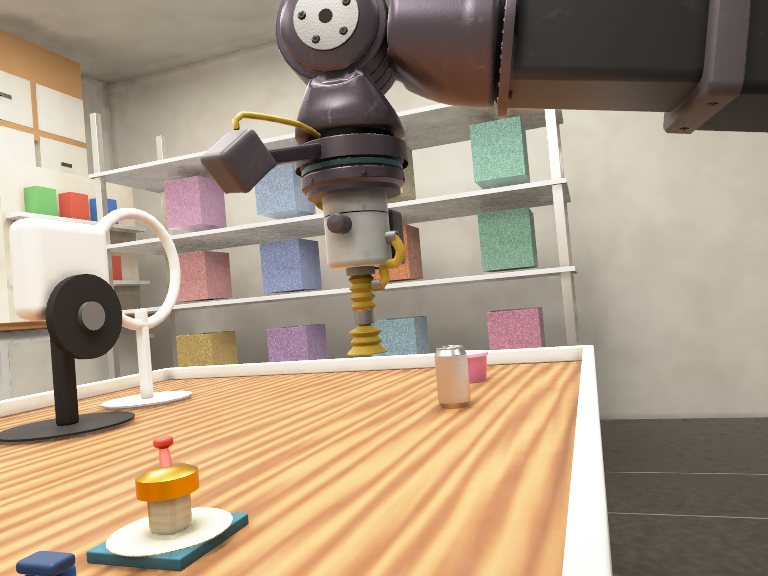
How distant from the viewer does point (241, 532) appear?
1.959 ft

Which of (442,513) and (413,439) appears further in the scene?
(413,439)

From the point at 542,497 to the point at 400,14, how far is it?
50.9 centimetres

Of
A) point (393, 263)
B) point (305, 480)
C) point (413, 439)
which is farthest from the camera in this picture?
point (413, 439)

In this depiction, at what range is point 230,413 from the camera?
1.333 m

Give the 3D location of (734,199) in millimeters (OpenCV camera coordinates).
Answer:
(2471, -624, 4086)

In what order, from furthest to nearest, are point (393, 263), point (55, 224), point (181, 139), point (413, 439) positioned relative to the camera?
point (181, 139), point (55, 224), point (413, 439), point (393, 263)

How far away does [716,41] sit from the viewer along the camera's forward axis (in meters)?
0.284

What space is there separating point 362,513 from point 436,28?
49.3 centimetres

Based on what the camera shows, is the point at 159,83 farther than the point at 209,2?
Yes

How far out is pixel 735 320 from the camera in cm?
408.8

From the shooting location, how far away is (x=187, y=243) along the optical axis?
4.013 meters

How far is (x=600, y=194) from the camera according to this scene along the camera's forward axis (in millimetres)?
4381

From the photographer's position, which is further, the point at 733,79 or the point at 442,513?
the point at 442,513

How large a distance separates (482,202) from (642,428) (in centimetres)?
202.6

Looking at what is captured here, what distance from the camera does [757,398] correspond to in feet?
13.273

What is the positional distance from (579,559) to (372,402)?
3.125 feet

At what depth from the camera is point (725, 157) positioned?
4104mm

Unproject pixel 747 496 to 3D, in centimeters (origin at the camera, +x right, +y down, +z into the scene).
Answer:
(165.7, 95.0, 264.2)

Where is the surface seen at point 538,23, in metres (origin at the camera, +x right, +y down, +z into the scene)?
(0.082, -0.141, 0.309)

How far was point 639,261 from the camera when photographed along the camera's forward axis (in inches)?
169.01

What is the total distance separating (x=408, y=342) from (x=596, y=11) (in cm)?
309.7

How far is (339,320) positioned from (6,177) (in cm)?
266.8
